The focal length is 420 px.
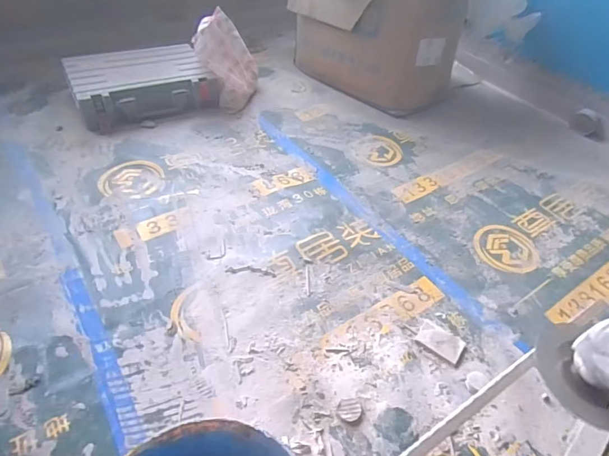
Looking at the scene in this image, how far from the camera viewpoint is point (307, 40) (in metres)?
1.572

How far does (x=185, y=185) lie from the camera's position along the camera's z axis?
1.125 meters

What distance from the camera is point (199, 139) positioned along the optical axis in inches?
50.95

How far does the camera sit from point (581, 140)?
142.7 centimetres

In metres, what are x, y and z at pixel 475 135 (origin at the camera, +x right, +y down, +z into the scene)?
(0.580, -0.316, 1.425)

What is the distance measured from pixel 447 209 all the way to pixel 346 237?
31.8 cm

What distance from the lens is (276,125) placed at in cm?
138.0

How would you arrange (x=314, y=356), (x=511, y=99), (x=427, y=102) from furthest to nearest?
(x=511, y=99), (x=427, y=102), (x=314, y=356)

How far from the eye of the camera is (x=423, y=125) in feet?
4.802

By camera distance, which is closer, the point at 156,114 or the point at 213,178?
the point at 213,178

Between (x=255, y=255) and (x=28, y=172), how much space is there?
661 mm

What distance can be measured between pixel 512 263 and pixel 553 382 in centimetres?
71.6

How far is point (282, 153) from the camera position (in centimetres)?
127.0

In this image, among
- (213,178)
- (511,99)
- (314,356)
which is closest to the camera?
(314,356)

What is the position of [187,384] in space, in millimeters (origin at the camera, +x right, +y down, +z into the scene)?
(-208, 278, 745)

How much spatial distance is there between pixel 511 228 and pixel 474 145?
1.255ft

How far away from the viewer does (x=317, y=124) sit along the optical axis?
1.405 m

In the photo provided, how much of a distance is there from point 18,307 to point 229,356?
43.5 cm

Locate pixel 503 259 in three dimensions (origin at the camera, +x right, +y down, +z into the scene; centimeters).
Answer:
(48.7, 7.6, 102.6)

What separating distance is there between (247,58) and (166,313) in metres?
1.005

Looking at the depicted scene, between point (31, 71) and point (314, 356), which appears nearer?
point (314, 356)

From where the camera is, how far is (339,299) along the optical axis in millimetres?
905

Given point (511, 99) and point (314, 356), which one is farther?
point (511, 99)
